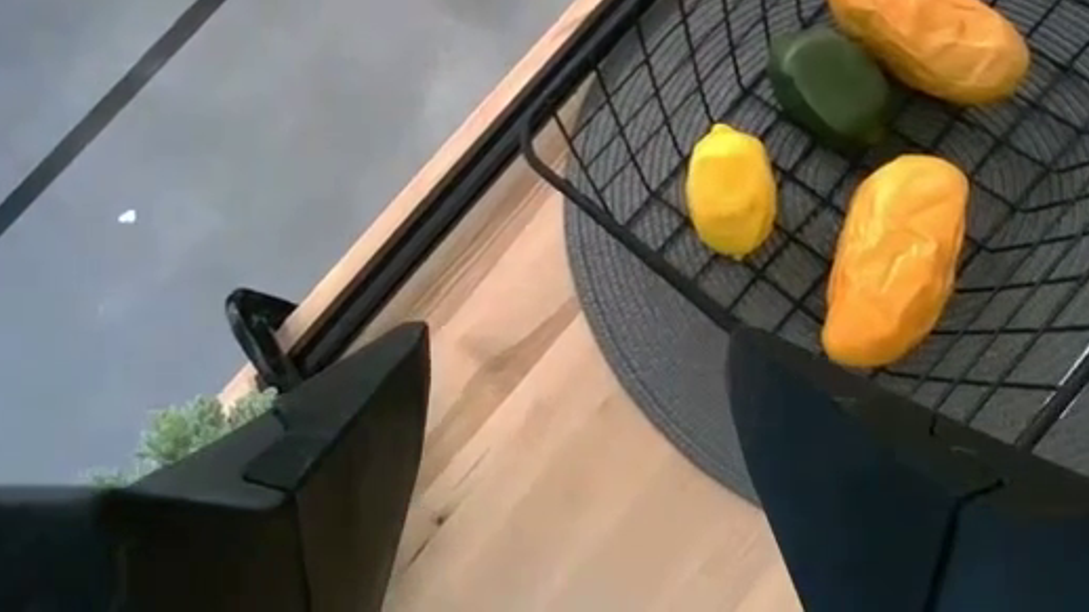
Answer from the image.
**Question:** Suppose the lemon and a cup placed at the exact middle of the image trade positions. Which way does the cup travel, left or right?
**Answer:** right

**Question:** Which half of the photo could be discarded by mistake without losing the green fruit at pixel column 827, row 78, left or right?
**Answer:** left

